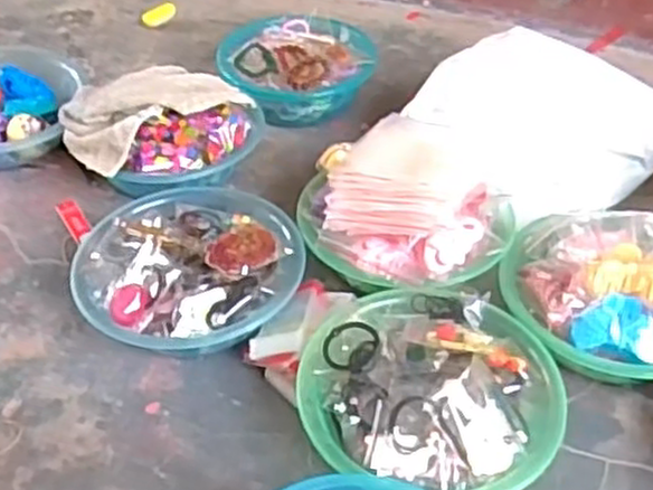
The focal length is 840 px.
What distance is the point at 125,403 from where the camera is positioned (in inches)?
32.85

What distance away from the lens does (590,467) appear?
0.789m

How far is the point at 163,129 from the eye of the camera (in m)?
1.010

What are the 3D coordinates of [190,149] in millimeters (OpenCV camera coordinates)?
(-164, -115, 1017)

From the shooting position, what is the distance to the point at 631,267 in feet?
2.707

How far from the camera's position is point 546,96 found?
1.145 meters

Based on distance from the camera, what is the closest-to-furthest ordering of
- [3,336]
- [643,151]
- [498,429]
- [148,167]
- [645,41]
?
[498,429] < [3,336] < [148,167] < [643,151] < [645,41]

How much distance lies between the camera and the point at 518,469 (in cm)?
73.4

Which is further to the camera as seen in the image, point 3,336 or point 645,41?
point 645,41

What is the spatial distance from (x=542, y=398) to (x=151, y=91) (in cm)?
60.0

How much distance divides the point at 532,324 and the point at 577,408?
0.096 m

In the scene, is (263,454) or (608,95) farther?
(608,95)

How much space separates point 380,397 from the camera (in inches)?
29.46

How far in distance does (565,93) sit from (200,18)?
691 millimetres

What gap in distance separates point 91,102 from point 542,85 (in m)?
0.596

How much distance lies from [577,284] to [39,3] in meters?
1.101

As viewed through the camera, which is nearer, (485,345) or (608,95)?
(485,345)

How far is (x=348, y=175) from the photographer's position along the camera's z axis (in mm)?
880

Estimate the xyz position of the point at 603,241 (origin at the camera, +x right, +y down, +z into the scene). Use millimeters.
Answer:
(292, -4, 895)

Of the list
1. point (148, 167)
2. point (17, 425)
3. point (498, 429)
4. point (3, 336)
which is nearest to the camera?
point (498, 429)

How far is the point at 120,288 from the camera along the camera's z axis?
859mm

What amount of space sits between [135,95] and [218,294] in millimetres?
329

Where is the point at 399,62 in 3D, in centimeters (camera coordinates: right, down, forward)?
(11.7, -29.1, 135.1)
